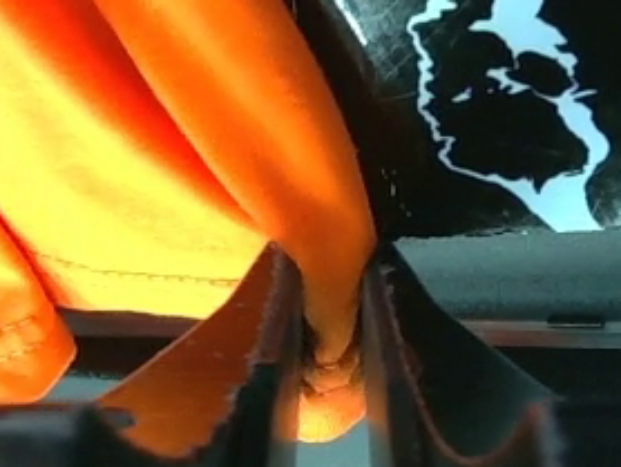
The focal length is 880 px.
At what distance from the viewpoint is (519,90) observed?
0.107 m

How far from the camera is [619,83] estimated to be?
10.0cm

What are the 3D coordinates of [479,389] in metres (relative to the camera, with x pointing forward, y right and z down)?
(0.085, 0.016, 0.015)

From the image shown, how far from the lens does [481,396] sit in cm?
8.3

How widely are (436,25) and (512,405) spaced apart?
4.8cm

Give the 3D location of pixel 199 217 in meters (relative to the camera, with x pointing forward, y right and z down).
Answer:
(0.146, -0.018, -0.003)

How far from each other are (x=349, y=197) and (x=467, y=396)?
4.6cm

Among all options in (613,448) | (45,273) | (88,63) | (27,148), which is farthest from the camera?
(45,273)

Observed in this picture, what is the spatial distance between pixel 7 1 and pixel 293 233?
0.177ft

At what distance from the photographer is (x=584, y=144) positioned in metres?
0.109

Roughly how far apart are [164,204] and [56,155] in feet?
0.070

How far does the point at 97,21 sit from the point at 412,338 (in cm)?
6.7

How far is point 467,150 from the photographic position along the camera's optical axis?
11.8 centimetres

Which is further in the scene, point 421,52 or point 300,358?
point 300,358

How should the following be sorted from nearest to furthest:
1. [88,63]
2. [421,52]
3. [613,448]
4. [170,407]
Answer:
[613,448]
[170,407]
[421,52]
[88,63]

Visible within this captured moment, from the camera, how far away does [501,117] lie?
0.365ft

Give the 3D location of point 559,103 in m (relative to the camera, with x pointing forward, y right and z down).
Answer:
(0.106, 0.031, -0.016)

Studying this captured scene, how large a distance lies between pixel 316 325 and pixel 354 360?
0.033ft

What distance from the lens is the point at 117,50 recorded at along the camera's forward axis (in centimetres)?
13.0

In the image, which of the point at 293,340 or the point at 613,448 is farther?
the point at 293,340

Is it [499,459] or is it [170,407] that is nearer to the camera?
[499,459]

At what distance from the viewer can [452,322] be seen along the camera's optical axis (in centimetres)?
10.4

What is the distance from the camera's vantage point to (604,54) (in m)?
0.098
